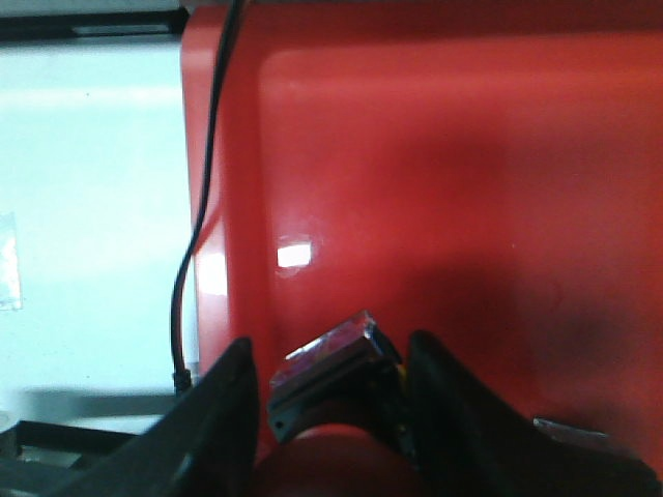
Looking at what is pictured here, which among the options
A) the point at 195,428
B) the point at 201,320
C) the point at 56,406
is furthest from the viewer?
the point at 56,406

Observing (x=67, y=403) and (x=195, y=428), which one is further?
(x=67, y=403)

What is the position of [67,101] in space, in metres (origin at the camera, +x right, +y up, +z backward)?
(-0.108, 0.056, -0.213)

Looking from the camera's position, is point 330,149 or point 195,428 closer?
point 195,428

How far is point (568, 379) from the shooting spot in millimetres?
214

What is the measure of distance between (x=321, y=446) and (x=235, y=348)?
1.02 inches

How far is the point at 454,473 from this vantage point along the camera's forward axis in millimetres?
82

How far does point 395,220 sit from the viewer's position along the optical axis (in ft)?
0.700

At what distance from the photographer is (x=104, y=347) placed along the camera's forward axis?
0.213m

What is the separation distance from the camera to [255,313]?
0.200m

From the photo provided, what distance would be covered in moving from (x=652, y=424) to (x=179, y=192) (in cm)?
22.0

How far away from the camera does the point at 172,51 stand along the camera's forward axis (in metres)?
0.214

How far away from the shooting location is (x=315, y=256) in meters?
0.213

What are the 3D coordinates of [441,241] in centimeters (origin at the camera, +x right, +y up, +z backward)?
(4.8, -0.2, -21.4)

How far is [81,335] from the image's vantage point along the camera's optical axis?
213 mm

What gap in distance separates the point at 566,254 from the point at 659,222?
0.135ft

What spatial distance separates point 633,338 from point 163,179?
0.207m

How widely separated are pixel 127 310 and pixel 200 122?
87 millimetres

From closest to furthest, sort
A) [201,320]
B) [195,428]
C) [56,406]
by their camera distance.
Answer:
[195,428], [201,320], [56,406]

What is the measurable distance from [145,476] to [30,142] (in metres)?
0.191

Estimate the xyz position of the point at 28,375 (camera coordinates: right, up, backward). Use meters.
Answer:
(-0.124, -0.057, -0.213)

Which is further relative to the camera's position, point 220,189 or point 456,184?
point 456,184

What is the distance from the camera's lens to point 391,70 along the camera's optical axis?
0.212 metres
